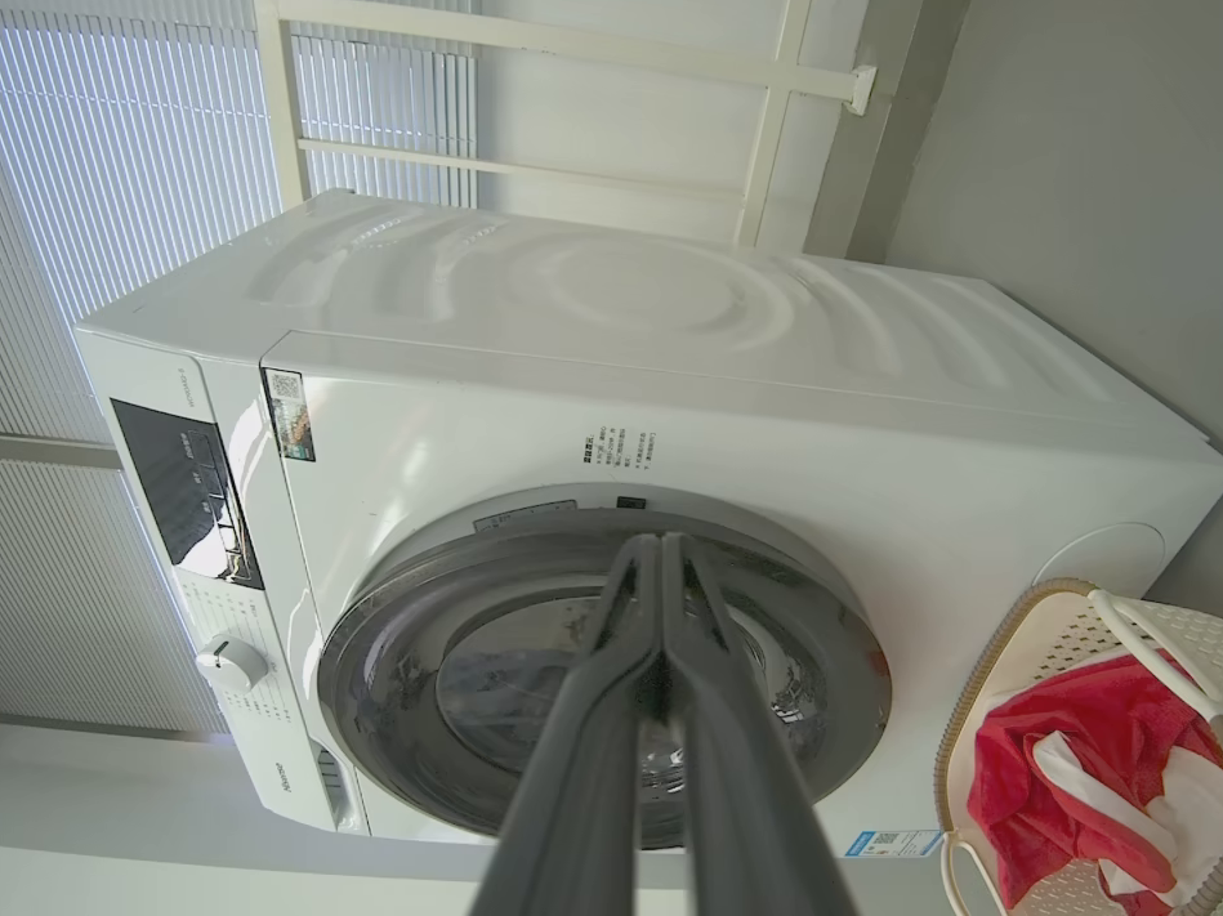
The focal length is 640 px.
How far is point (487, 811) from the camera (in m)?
0.606
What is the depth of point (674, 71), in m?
1.035
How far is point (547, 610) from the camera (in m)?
0.498
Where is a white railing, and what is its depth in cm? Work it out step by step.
Pixel: (776, 74)
Edge pixels: (271, 117), (784, 117)
Size in pixels = 784 - 271 = 513 px
Actual size ≈ 83.3 cm
Depth = focal length × actual size / size in pixels = 640 × 83.3 / 513 = 103.9 cm
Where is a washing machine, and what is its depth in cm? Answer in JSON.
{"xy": [432, 396], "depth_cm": 40.3}
